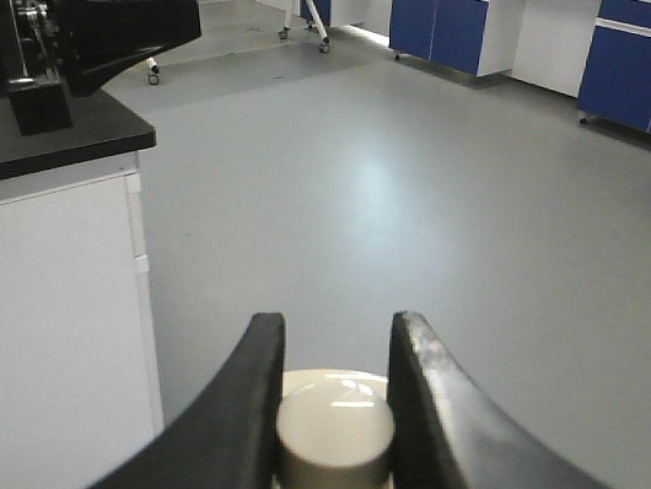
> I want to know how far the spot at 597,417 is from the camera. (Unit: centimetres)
I'd say 148.1 cm.
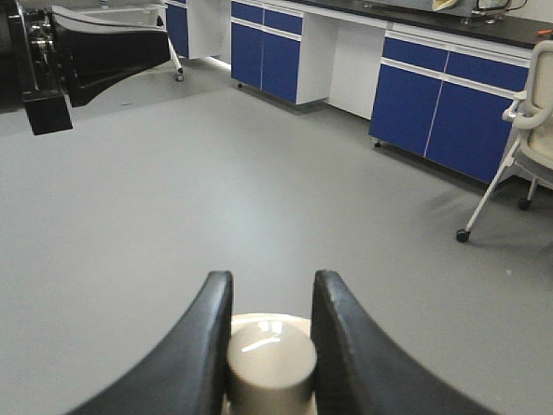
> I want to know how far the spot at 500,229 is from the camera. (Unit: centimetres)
I'd say 209.3 cm.
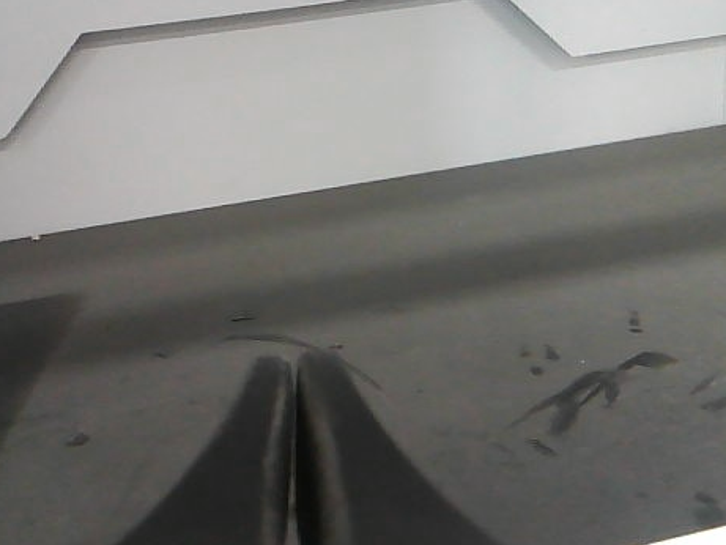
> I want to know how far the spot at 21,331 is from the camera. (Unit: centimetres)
I'd say 67.6 cm.
